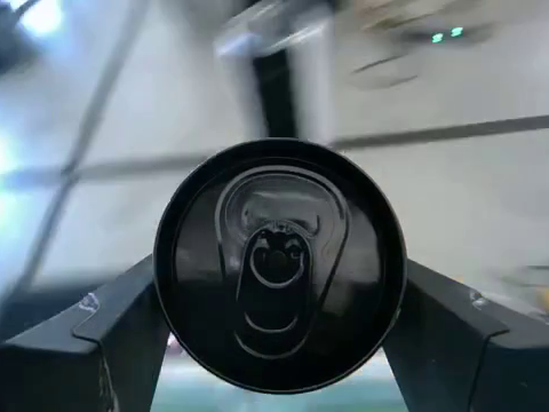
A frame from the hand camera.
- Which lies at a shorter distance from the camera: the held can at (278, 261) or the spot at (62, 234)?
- The held can at (278, 261).
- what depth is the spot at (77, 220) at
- About 166.1 cm.
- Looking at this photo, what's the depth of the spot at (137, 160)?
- 181.3 cm.
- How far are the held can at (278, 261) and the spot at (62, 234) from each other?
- Looks like 183.2 cm.
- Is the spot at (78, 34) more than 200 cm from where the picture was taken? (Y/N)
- Y.
